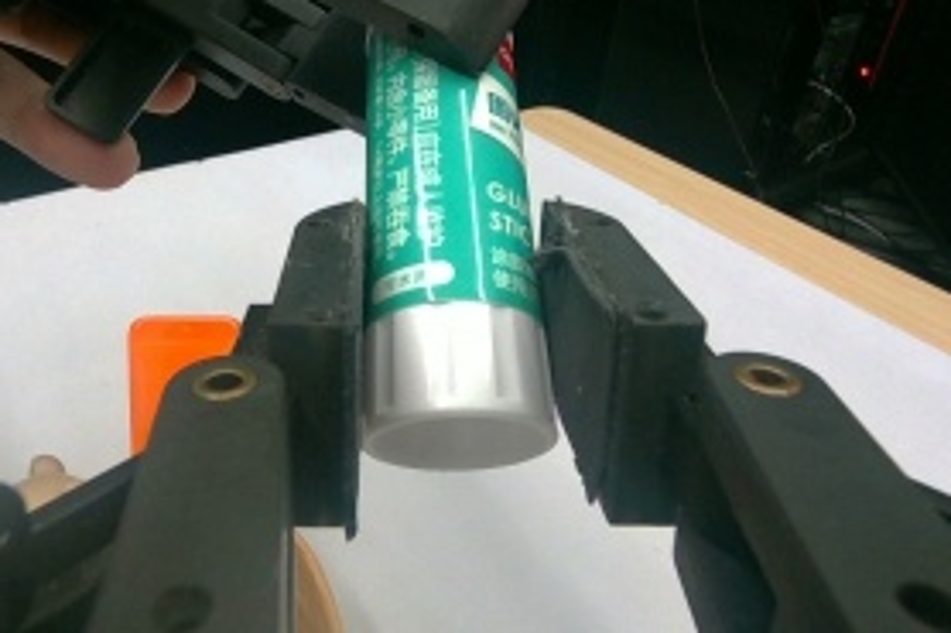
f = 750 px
Width across the glue stick located at (456, 384), please. Give it in m. The span of the glue stick located at (456, 384) from edge to edge is 0.020 m.
Report the longest visible dimension of the glue stick located at (456, 384). Give it in m. The true length of the glue stick located at (456, 384), not its pixel size, is 0.050 m.
